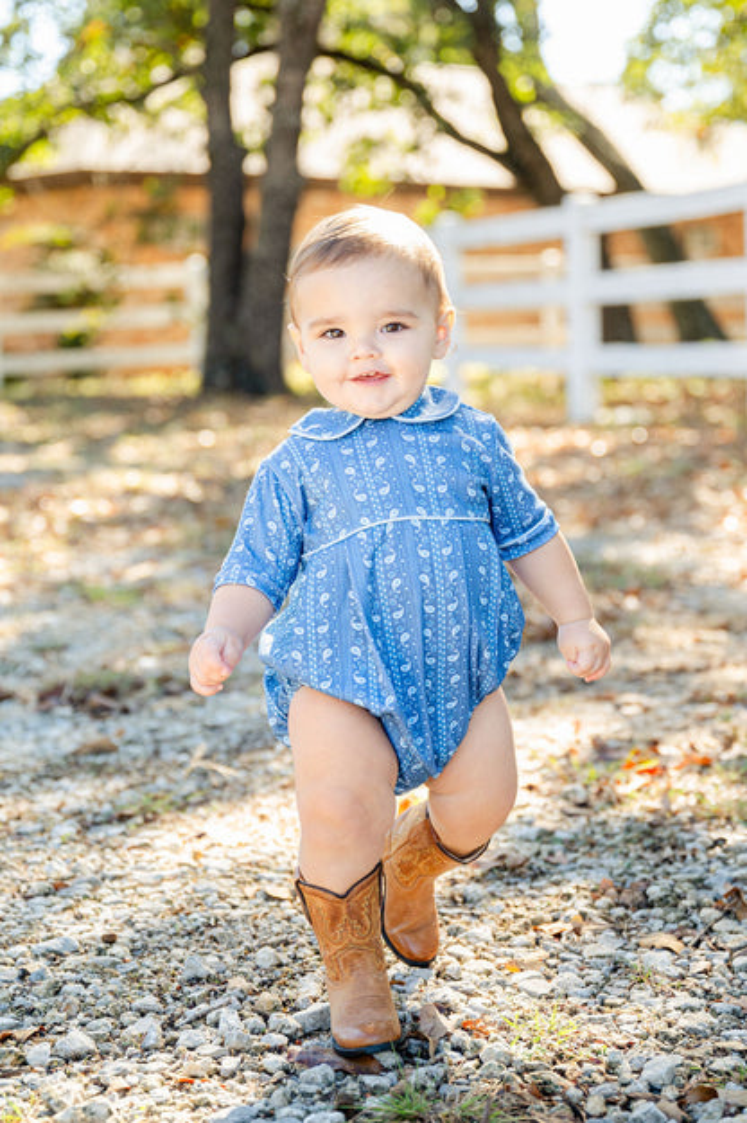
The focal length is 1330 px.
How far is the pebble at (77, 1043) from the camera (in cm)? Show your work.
Endpoints: (53, 1046), (96, 1046)
Actual size ≈ 7.1 cm
Size in pixels = 96 − 53 = 43 px
Distance from the camera = focal length × actual size / size in pixels = 1330 × 7.1 / 43 = 219.6 cm
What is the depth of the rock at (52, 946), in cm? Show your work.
Endpoints: (32, 951), (78, 943)
Actual size ≈ 9.0 cm
Size in pixels = √((78 − 32)² + (951 − 943)²) = 47 px
Distance from the camera = focal length × actual size / size in pixels = 1330 × 9.0 / 47 = 254.7 cm
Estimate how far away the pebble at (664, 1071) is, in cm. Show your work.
Endpoints: (641, 1080), (682, 1059)
Actual size ≈ 7.4 cm
Size in pixels = √((682 − 641)² + (1080 − 1059)²) = 46 px
Distance from the camera = focal length × actual size / size in pixels = 1330 × 7.4 / 46 = 214.0 cm
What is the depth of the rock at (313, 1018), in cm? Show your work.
Endpoints: (293, 1018), (330, 1018)
Actual size ≈ 6.3 cm
Size in pixels = 330 − 293 = 37 px
Distance from the camera = focal length × actual size / size in pixels = 1330 × 6.3 / 37 = 226.5 cm
